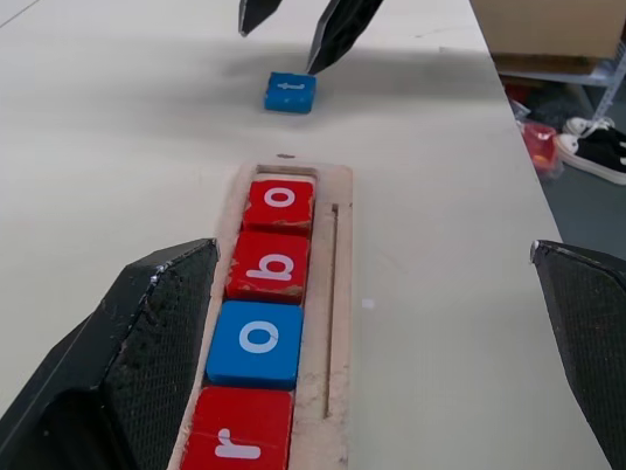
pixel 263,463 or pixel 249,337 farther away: pixel 249,337
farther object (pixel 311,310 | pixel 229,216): pixel 229,216
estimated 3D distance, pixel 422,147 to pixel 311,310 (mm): 140
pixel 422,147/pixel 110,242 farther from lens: pixel 422,147
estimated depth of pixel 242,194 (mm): 232
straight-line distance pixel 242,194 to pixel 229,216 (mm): 16
